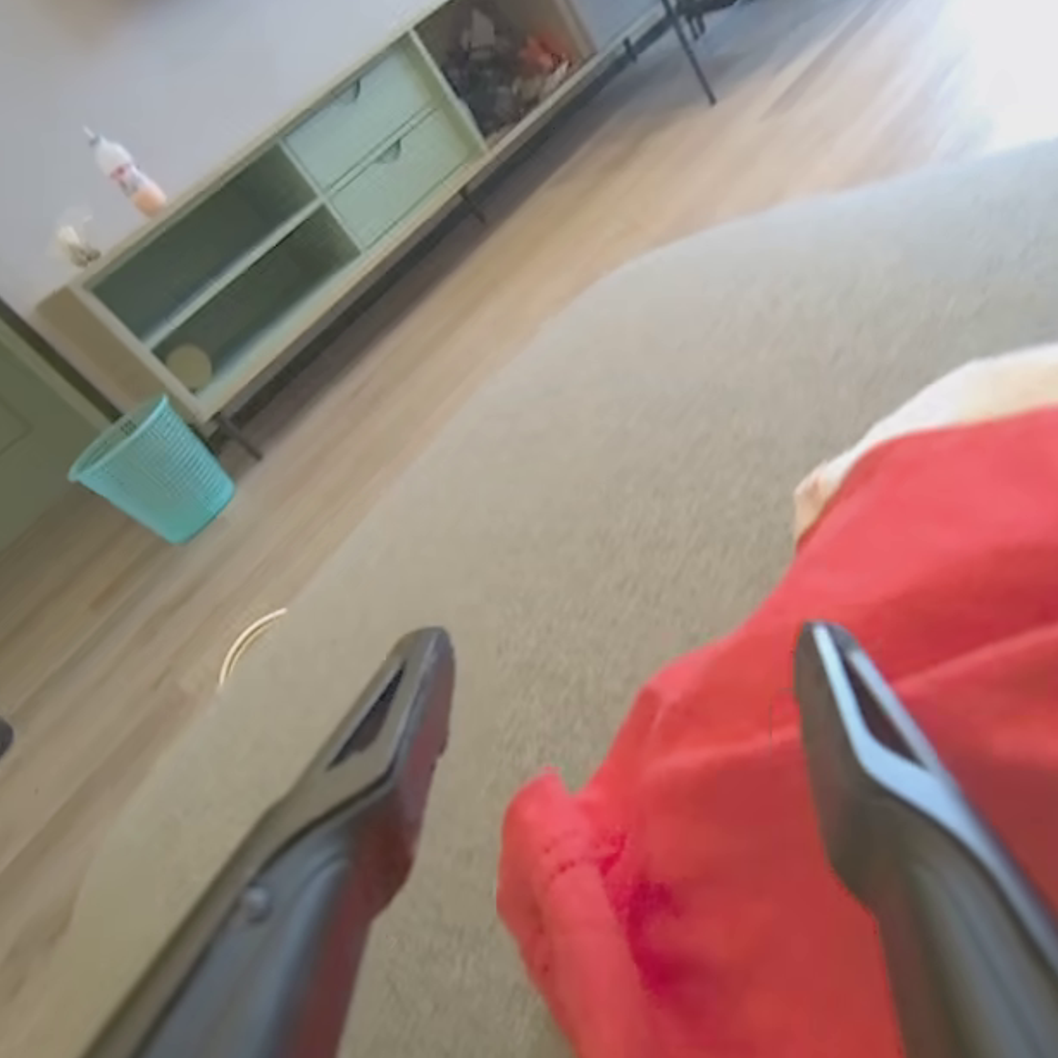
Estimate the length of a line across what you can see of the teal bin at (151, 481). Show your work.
Actual span ≈ 22.2 cm
Endpoints: (121, 509), (199, 438)
Span in pixels = √((199 - 121)² + (509 - 438)²) = 105 px
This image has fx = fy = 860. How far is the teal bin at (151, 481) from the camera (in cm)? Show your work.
Distance = focal length · actual span / span in pixels = 860 · 22.2 / 105 = 181.8 cm
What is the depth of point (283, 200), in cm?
213.2
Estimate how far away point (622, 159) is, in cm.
214.1
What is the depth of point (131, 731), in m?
1.386
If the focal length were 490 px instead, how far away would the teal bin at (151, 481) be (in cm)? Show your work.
Distance = focal length · actual span / span in pixels = 490 · 22.2 / 105 = 103.6 cm
